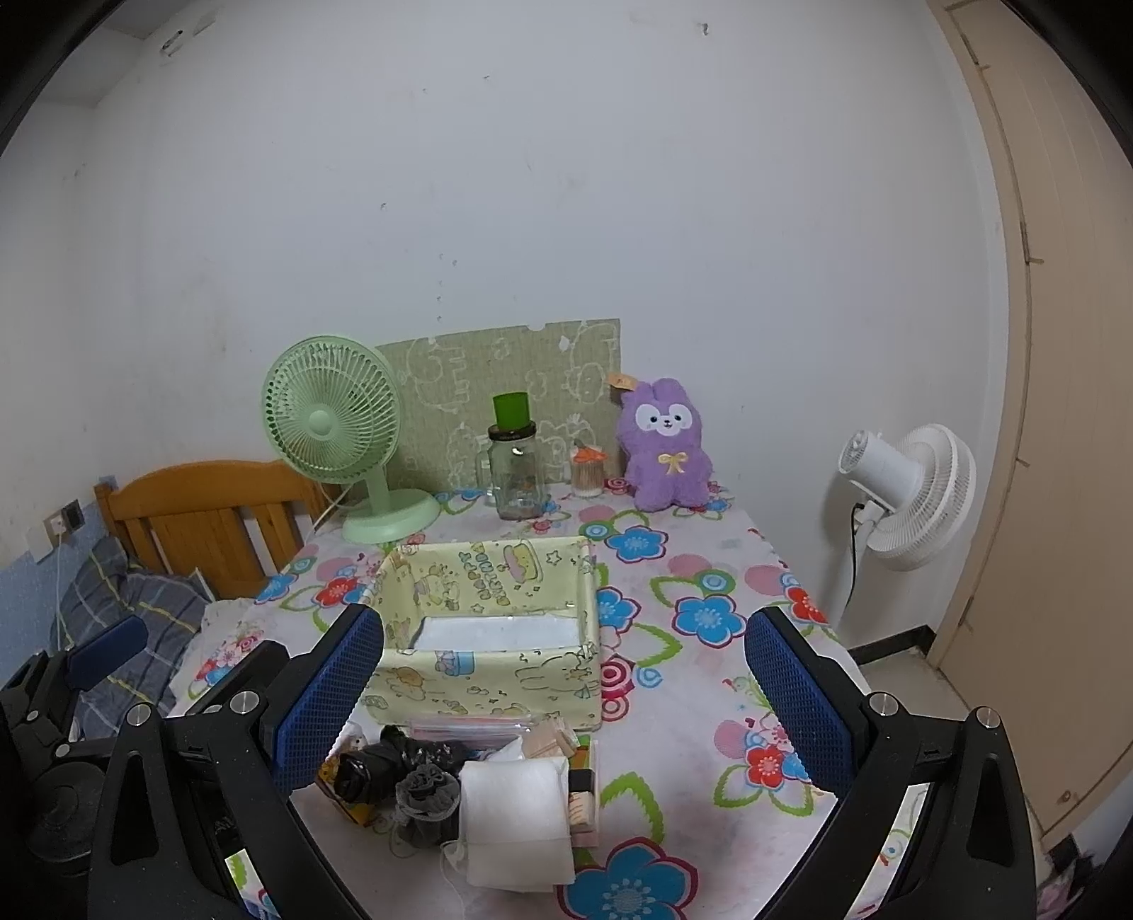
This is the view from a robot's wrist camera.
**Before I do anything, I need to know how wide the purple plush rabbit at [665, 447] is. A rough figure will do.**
The purple plush rabbit at [665, 447]: about 126mm.

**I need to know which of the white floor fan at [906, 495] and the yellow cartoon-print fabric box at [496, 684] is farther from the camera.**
That would be the white floor fan.

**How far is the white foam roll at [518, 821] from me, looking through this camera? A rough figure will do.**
Somewhere near 201mm.

